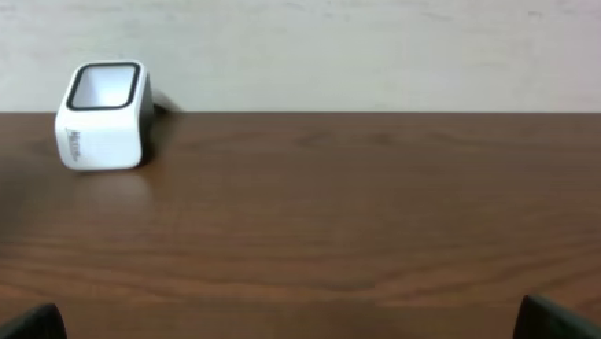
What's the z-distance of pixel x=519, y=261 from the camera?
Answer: 35.1 cm
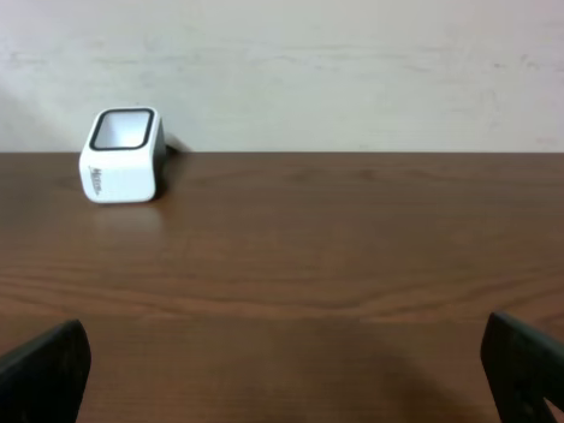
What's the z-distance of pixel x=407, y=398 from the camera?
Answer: 25.4 cm
